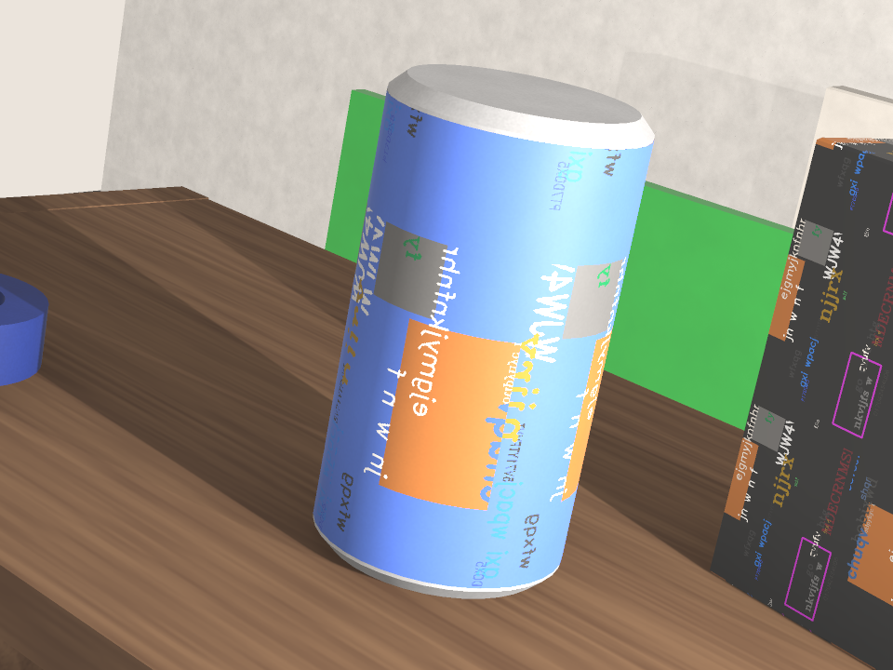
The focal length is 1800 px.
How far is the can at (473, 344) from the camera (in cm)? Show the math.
Actual size ≈ 13.2 cm
Endpoints: (424, 593), (528, 76)
Apparent size = √((528 - 424)² + (593 - 76)²) = 527 px
Depth = focal length × actual size / apparent size = 1800 × 13.2 / 527 = 45.1 cm
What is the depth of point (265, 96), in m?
5.21
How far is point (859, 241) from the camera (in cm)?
44.5
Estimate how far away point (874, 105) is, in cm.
305.0
